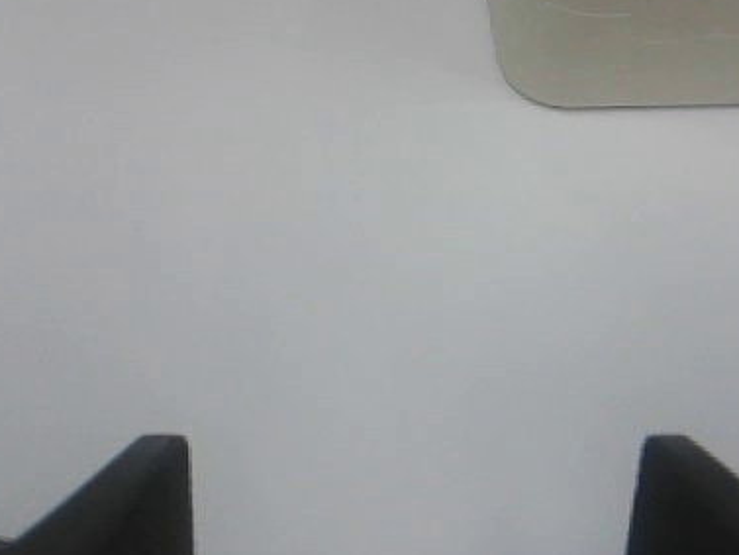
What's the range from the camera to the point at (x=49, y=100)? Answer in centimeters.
46.3 cm or so.
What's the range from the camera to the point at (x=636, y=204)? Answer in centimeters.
43.0 cm or so.
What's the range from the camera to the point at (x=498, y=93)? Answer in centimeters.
46.8 cm or so.
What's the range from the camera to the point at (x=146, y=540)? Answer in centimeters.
10.1 cm or so.
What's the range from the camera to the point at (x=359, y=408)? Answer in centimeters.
37.4 cm or so.
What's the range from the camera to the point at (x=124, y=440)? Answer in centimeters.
36.8 cm or so.
